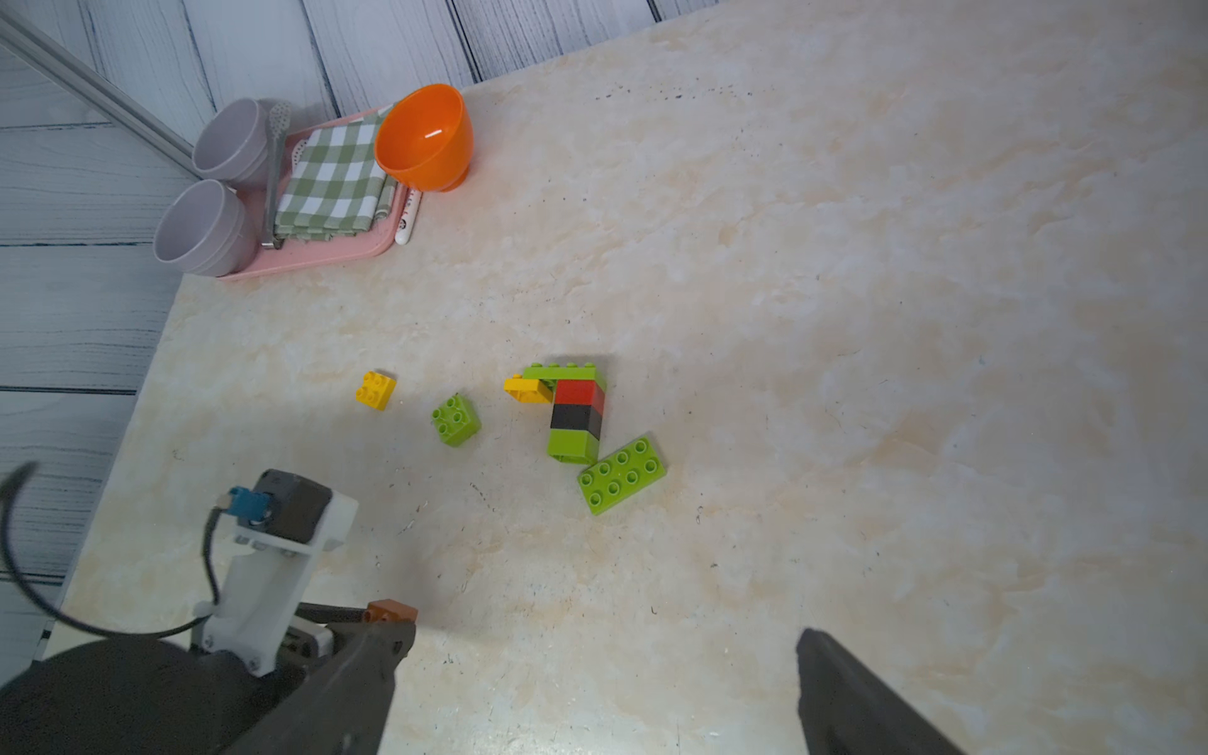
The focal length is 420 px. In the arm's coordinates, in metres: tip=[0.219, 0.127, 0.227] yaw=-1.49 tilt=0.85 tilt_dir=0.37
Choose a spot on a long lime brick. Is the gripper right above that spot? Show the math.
Long lime brick: at (621, 475)
Spot straight below the gripper: (695, 590)
Offset right in the image ≈ -0.048 m
Offset up in the image ≈ 0.074 m
Image right, in the arm's axes = (cos(yaw), sin(yaw)) = (cos(-1.49), sin(-1.49)) = (0.081, -0.997)
Image up, in the arm's axes = (-sin(yaw), cos(yaw)) = (0.997, 0.081)
Move = offset right * image right + offset up * image up = -0.048 * (0.081, -0.997) + 0.074 * (0.997, 0.081) = (0.070, 0.054) m
Goal = tip + move = (0.219, 0.127) + (0.070, 0.054) = (0.289, 0.181) m
Distance to move = sqrt(0.070^2 + 0.054^2) = 0.088 m
Lined up (within 0.02 m)? 0.088 >= 0.02, so no
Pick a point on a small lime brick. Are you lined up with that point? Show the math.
Small lime brick: at (456, 420)
Spot straight below the gripper: (695, 590)
Offset right in the image ≈ -0.192 m
Offset up in the image ≈ 0.123 m
Image right, in the arm's axes = (cos(yaw), sin(yaw)) = (cos(-1.49), sin(-1.49)) = (0.081, -0.997)
Image up, in the arm's axes = (-sin(yaw), cos(yaw)) = (0.997, 0.081)
Move = offset right * image right + offset up * image up = -0.192 * (0.081, -0.997) + 0.123 * (0.997, 0.081) = (0.107, 0.201) m
Goal = tip + move = (0.219, 0.127) + (0.107, 0.201) = (0.326, 0.328) m
Distance to move = sqrt(0.107^2 + 0.201^2) = 0.228 m
Lined up (within 0.02 m)? 0.228 >= 0.02, so no
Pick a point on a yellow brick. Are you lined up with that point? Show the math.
Yellow brick: at (376, 389)
Spot straight below the gripper: (695, 590)
Offset right in the image ≈ -0.297 m
Offset up in the image ≈ 0.165 m
Image right, in the arm's axes = (cos(yaw), sin(yaw)) = (cos(-1.49), sin(-1.49)) = (0.081, -0.997)
Image up, in the arm's axes = (-sin(yaw), cos(yaw)) = (0.997, 0.081)
Move = offset right * image right + offset up * image up = -0.297 * (0.081, -0.997) + 0.165 * (0.997, 0.081) = (0.140, 0.309) m
Goal = tip + move = (0.219, 0.127) + (0.140, 0.309) = (0.359, 0.436) m
Distance to move = sqrt(0.140^2 + 0.309^2) = 0.339 m
Lined up (within 0.02 m)? 0.339 >= 0.02, so no
